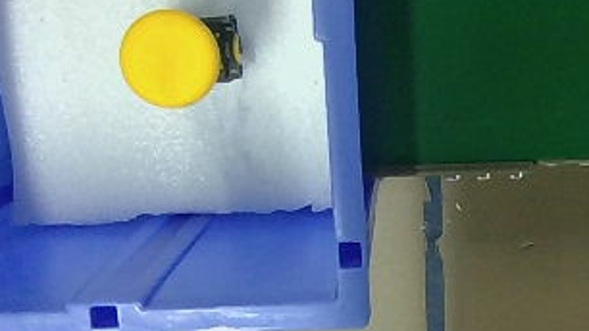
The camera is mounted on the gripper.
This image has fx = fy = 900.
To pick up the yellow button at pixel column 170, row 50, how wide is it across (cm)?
~3.9 cm.
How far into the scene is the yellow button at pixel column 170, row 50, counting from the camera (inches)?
~13.8 in.
